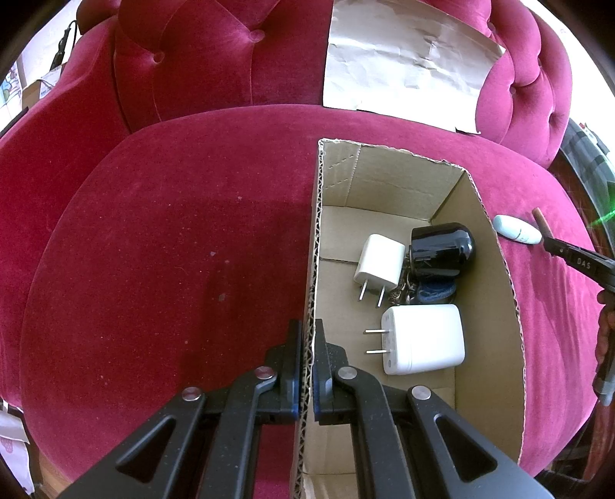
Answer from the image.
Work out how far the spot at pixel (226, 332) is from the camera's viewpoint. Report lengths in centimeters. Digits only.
14.8
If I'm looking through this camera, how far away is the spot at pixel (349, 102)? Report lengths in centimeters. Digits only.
31.2
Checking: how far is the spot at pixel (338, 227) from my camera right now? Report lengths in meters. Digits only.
0.189
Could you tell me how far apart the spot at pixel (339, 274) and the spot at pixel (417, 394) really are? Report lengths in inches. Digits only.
4.4
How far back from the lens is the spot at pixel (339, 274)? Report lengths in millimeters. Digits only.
169
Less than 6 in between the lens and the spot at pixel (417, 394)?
Yes
